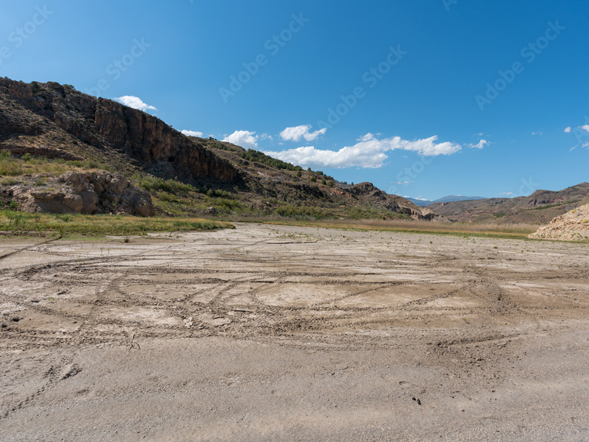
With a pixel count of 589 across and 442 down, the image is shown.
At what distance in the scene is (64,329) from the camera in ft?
14.9

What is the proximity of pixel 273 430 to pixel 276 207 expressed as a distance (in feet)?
196

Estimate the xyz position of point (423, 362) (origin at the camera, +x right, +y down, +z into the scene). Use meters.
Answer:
(1.61, 1.75, 3.78)

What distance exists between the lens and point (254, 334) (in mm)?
4538

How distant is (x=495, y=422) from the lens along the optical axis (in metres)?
2.67

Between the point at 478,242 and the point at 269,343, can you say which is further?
the point at 478,242

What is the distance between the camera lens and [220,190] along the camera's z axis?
6141 centimetres

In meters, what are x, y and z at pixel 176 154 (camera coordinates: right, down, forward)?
(-24.32, -13.90, 64.72)

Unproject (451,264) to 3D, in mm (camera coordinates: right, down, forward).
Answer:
(5751, 1597, 10950)

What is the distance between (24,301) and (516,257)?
16821 millimetres

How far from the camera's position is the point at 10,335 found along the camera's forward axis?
4351mm

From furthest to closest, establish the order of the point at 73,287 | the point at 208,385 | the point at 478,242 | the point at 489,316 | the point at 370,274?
1. the point at 478,242
2. the point at 370,274
3. the point at 73,287
4. the point at 489,316
5. the point at 208,385

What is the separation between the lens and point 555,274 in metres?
9.39

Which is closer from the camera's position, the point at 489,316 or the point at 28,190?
the point at 489,316

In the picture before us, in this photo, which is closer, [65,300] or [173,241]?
[65,300]

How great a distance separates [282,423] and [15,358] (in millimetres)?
3313

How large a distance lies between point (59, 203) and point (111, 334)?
80.1 ft

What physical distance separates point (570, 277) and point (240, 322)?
1004cm

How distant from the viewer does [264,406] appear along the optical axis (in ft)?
9.46

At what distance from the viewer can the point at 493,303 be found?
6.22 metres

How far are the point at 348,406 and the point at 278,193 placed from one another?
70.5m

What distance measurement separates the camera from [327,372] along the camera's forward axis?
11.6ft

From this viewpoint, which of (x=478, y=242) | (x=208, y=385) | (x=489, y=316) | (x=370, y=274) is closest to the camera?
(x=208, y=385)
